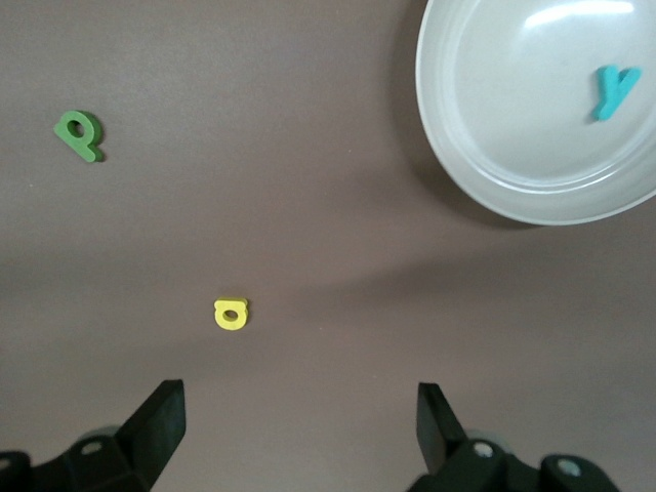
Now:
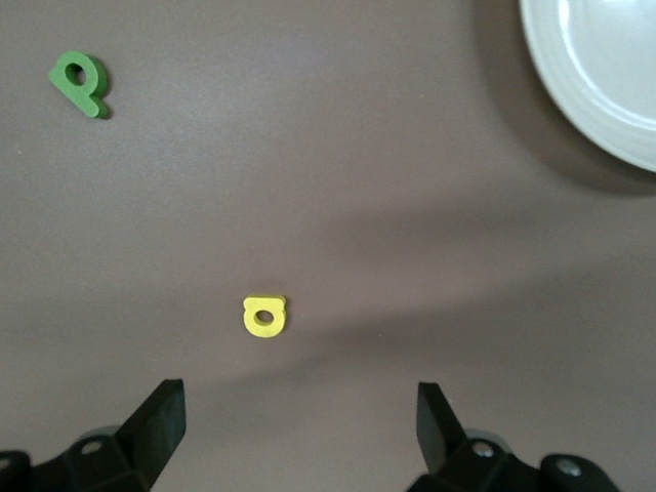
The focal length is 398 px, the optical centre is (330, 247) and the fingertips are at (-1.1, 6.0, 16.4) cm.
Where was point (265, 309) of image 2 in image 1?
[231, 309]
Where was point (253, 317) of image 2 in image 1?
[222, 315]
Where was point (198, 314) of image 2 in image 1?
[179, 311]
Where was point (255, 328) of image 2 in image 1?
[224, 323]
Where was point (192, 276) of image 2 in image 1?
[173, 283]
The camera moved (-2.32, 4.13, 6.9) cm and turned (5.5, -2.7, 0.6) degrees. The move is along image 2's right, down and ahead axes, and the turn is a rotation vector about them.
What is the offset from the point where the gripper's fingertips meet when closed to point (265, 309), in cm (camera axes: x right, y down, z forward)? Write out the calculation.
Same point in image 1: (231, 309)
Lens distortion: small
With the camera's turn undone = (231, 309) rotated by (-5.5, 2.7, -0.6) degrees = (250, 349)
Parallax in y = 349 - 309 = 40 px
Pixels from centre = 349 - 247 = 102 px
Depth = (focal length * move down - pixels from centre * move ahead) / parallax = (398 * 4.13 - 102 * 6.9) / 40 = (1643.74 - 703.8) / 40 = 939.94 / 40 = 23.5 cm
Right of the camera = (x - centre x) * depth / focal length = (265 - 330) * 23.5 / 398 = -3.8 cm
Down from the camera = (y - centre y) * depth / focal length = (309 - 247) * 23.5 / 398 = 3.7 cm
From the fingertips = (right, down, depth) - fingertips = (-3.8, 3.7, 23.5) - (-1.1, 6.0, 16.4) = (-2.7, -2.3, 7.1) cm
Is that point where the fingertips would close? no
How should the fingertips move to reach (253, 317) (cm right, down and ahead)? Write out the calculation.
Same point in image 1: (222, 315)
Lens distortion: small
With the camera's turn undone = (222, 315) rotated by (-5.5, 2.7, -0.6) degrees = (241, 355)
Parallax in y = 355 - 317 = 38 px
Pixels from centre = 355 - 247 = 108 px
Depth = (focal length * move down - pixels from centre * move ahead) / parallax = (398 * 4.13 - 108 * 6.9) / 38 = (1643.74 - 745.2) / 38 = 898.54 / 38 = 23.6 cm
Right of the camera = (x - centre x) * depth / focal length = (253 - 330) * 23.6 / 398 = -4.6 cm
Down from the camera = (y - centre y) * depth / focal length = (317 - 247) * 23.6 / 398 = 4.2 cm
From the fingertips = (right, down, depth) - fingertips = (-4.6, 4.2, 23.6) - (-1.1, 6.0, 16.4) = (-3.5, -1.8, 7.2) cm
Is that point where the fingertips would close? no
